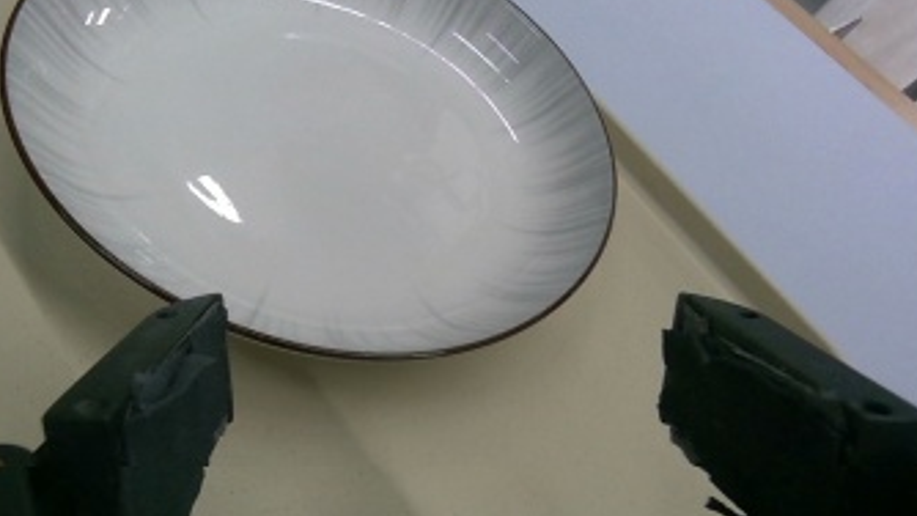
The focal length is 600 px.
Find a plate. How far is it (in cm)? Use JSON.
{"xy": [311, 138], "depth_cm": 20.8}
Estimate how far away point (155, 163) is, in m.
0.184
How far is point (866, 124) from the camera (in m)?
0.343
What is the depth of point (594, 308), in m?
0.207
